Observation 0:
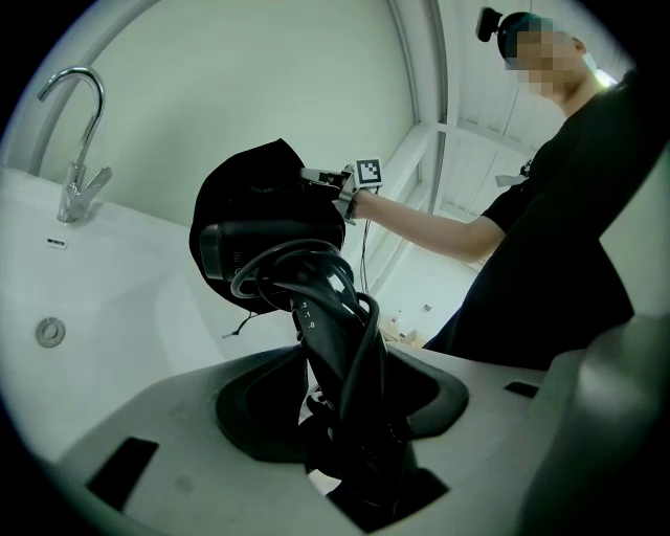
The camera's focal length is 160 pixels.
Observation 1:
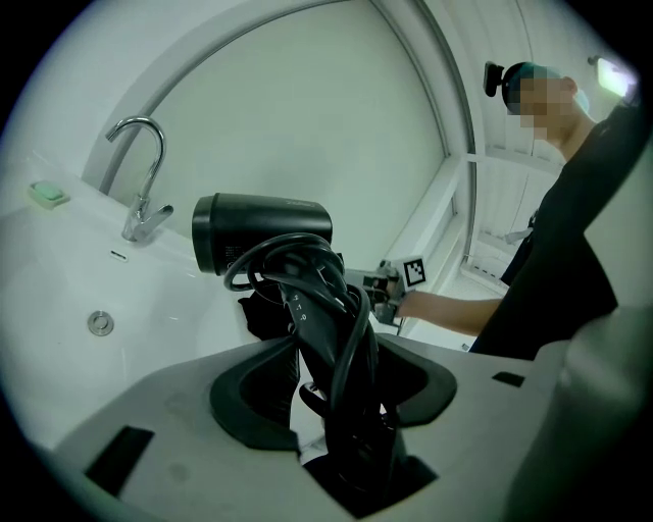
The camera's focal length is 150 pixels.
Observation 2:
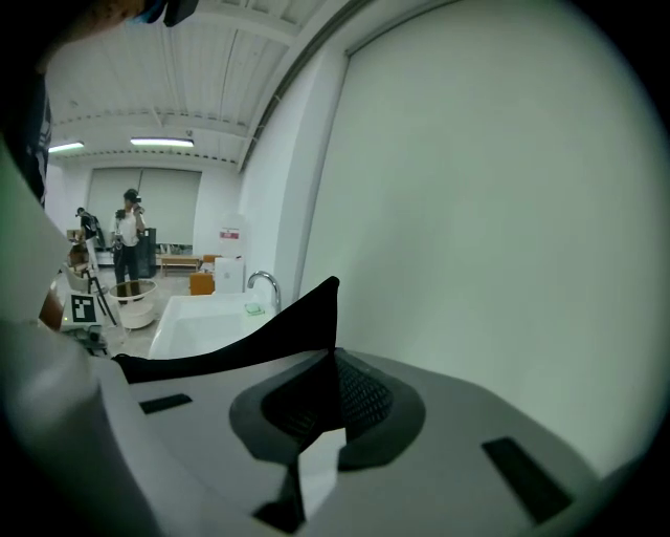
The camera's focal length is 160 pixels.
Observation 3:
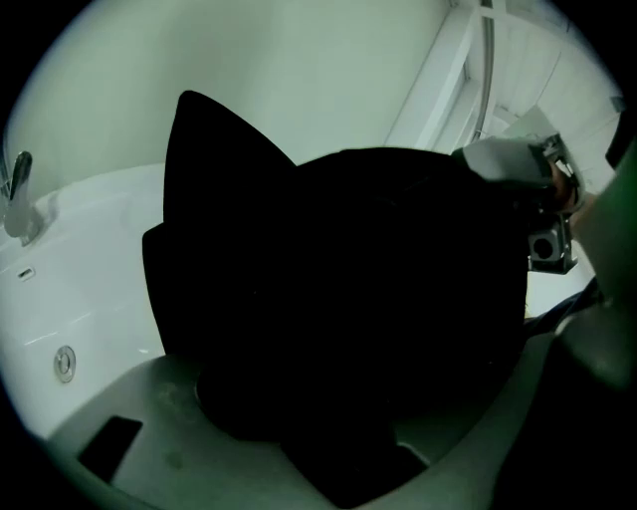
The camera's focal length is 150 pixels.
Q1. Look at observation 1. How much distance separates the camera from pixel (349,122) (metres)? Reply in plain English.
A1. Somewhere near 0.58 m.

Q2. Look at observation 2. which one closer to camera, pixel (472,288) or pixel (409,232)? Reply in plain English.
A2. That would be pixel (472,288).

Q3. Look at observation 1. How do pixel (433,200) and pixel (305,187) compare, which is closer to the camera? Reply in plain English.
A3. Pretty sure it's pixel (305,187).

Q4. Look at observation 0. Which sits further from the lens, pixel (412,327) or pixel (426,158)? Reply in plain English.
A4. That would be pixel (412,327).

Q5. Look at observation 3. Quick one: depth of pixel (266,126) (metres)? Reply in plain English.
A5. About 0.36 m.

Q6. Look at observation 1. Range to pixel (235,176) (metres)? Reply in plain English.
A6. It's roughly 0.46 m from the lens.

